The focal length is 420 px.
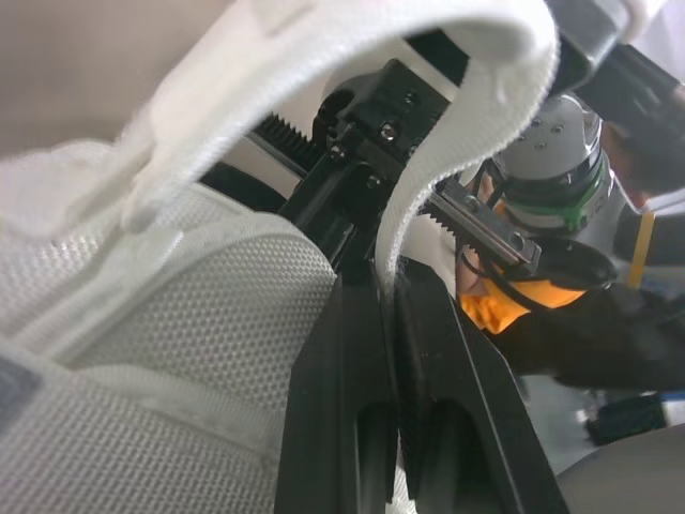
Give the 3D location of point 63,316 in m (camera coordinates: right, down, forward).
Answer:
(-0.044, 0.009, 0.065)

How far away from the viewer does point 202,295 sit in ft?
0.25

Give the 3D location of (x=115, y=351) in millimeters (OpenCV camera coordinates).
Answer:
(-38, 16, 69)

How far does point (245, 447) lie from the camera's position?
0.08 meters

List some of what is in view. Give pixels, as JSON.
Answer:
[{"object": "loose white strap", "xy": [450, 139]}]

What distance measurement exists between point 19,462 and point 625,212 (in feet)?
1.01

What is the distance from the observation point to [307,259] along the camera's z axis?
0.09 m

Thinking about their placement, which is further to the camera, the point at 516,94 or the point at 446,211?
the point at 446,211

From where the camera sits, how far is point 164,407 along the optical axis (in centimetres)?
6.9

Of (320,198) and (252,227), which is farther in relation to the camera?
(320,198)

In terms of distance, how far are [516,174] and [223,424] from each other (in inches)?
8.42

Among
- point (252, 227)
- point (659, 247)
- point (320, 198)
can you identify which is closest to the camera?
point (252, 227)

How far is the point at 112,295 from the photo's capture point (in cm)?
6.8

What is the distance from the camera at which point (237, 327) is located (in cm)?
7.9

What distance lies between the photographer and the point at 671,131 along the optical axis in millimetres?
98

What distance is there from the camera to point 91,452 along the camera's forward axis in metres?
0.06

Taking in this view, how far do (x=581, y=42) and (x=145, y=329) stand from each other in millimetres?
93

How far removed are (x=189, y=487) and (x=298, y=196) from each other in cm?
7.7
